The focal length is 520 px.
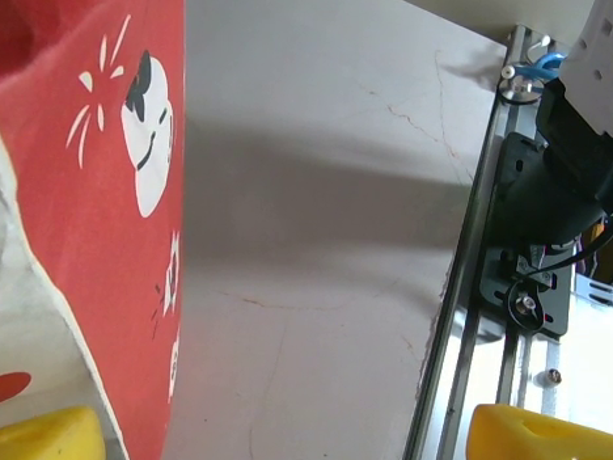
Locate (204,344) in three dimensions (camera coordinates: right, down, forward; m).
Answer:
(-0.061, 0.068, 0.303)

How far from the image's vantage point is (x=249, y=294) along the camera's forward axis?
330 millimetres

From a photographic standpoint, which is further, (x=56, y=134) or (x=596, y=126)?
(x=596, y=126)

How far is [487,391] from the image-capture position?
1.107 ft

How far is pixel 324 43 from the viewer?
19.95 inches

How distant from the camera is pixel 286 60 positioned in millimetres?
476

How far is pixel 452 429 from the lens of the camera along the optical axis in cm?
31.6

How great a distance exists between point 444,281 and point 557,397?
0.344 ft

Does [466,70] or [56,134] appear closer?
[56,134]

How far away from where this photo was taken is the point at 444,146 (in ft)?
1.524

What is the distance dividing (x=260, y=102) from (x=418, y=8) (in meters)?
0.269

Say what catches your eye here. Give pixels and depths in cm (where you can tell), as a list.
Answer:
- metal rail [445,361]: 34.2 cm
- bag [106,84]

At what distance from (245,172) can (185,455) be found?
0.204m

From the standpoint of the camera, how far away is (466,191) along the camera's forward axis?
43.9cm

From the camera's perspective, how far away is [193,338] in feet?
0.995

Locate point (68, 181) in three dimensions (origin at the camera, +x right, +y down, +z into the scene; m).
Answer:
(-0.035, -0.007, 0.075)

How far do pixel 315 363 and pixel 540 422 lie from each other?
23.9cm

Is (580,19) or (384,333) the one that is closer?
(384,333)
